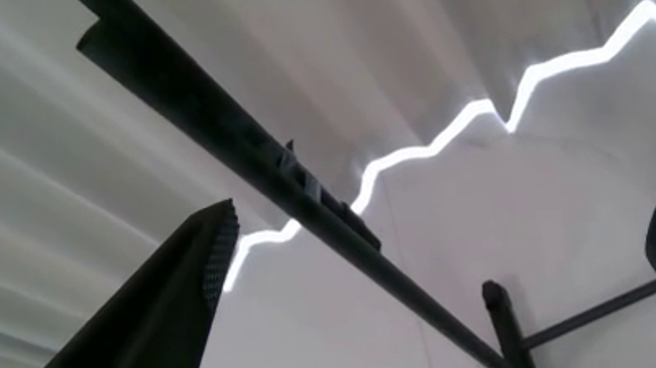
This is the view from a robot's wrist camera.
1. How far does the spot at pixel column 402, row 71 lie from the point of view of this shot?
Maybe 105.7 centimetres.
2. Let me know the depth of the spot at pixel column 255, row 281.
Somewhere near 127.9 centimetres.
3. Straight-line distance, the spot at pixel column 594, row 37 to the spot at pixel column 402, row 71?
Around 38.5 centimetres, point to point.
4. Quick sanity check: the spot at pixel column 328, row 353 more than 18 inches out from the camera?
Yep
